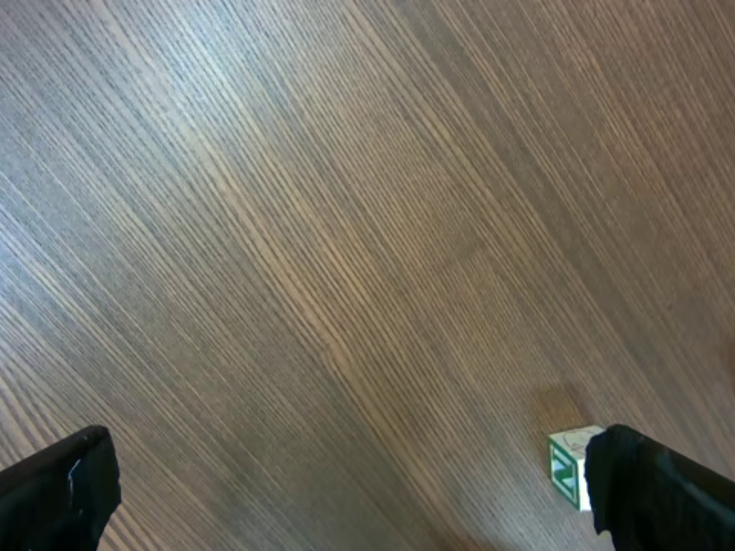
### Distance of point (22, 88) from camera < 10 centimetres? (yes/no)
no

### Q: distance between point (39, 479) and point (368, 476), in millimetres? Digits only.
210

